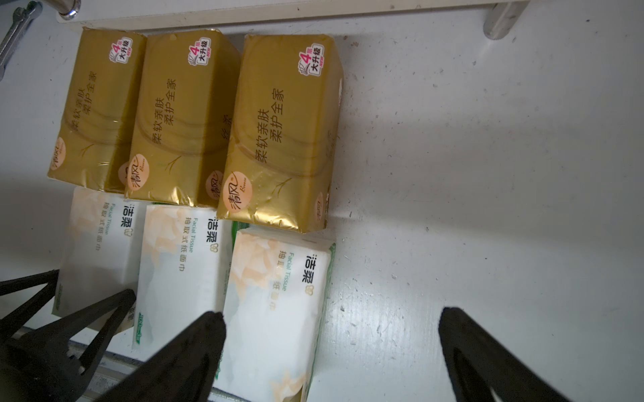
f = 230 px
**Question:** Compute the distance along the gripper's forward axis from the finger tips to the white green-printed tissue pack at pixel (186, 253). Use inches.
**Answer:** 4.2

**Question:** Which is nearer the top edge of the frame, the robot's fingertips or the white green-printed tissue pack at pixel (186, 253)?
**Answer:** the white green-printed tissue pack at pixel (186, 253)

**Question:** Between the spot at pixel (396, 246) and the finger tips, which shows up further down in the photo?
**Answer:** the finger tips

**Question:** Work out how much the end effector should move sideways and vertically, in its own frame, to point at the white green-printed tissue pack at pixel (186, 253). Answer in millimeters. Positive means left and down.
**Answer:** [137, 54]

